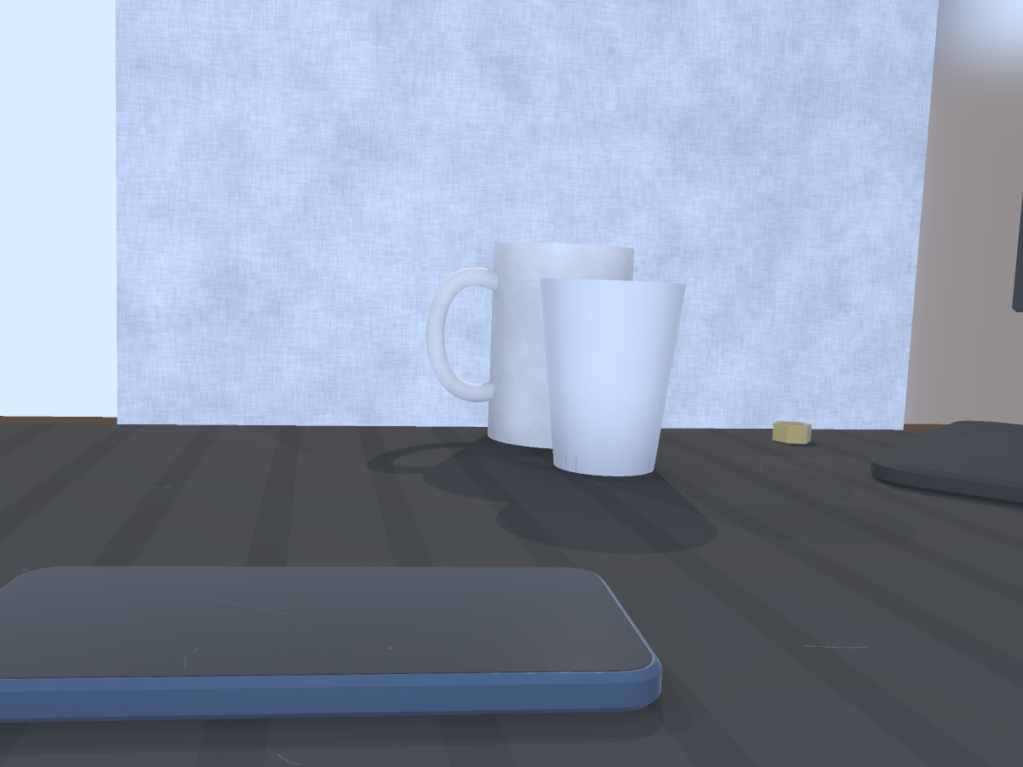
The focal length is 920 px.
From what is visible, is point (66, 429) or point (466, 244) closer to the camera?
point (66, 429)

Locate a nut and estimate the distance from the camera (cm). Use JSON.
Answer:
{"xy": [792, 432], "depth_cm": 52.3}

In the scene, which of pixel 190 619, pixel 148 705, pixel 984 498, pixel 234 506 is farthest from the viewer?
pixel 984 498

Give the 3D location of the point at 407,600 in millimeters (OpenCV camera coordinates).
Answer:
(-24, 50, 214)

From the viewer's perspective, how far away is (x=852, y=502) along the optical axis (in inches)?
14.79

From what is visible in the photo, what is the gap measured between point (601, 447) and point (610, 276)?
0.108 metres

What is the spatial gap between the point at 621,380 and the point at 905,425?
5539mm

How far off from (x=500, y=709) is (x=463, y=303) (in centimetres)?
71.5

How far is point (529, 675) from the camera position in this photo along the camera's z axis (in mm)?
176

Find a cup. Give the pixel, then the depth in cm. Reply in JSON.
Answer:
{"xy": [609, 371], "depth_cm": 40.0}

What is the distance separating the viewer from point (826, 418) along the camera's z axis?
967 millimetres

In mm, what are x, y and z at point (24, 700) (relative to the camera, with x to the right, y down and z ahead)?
(-87, 56, 164)

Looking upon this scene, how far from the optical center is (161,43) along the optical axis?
79.7cm

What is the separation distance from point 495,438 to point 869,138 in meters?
0.649

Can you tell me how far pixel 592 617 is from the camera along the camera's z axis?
20.7 cm

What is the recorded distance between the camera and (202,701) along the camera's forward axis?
0.550 feet

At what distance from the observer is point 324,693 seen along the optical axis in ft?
0.558

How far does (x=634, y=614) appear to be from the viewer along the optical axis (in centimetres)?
23.4

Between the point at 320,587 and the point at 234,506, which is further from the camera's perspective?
the point at 234,506
